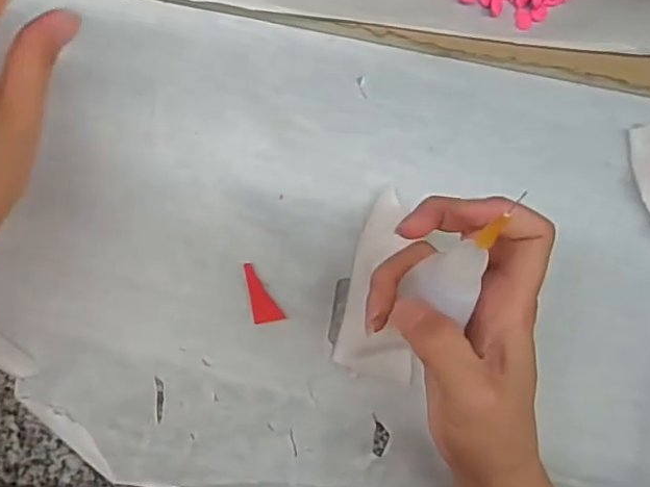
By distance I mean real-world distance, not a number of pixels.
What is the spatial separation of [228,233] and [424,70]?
0.488ft

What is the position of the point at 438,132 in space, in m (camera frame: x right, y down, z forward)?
(0.065, -0.064, 0.345)

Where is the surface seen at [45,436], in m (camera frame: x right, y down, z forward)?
(-0.144, 0.099, 0.296)

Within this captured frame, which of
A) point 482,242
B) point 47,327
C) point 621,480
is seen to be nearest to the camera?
point 482,242

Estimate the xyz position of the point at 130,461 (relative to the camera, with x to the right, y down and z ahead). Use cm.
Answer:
(-10.1, 11.3, 30.0)

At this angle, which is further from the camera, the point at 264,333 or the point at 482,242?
the point at 264,333

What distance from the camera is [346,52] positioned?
0.345m

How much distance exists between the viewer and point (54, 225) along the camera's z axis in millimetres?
307

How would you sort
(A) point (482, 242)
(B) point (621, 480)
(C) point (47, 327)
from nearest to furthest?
(A) point (482, 242) → (C) point (47, 327) → (B) point (621, 480)

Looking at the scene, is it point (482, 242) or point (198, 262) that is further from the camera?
point (198, 262)

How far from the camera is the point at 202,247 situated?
1.037 ft

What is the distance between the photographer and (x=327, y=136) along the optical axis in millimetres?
336

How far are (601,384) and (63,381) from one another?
292 mm

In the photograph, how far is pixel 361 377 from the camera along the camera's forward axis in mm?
318

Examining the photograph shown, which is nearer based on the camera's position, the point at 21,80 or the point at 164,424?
the point at 21,80

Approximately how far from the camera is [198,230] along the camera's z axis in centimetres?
31.8

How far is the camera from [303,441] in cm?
31.3

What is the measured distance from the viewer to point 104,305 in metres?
0.307

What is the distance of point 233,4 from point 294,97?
0.196 feet

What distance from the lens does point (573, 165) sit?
352 mm

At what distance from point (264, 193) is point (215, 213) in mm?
29

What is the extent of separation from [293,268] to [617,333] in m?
0.189

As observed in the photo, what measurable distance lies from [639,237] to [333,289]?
18.2 centimetres
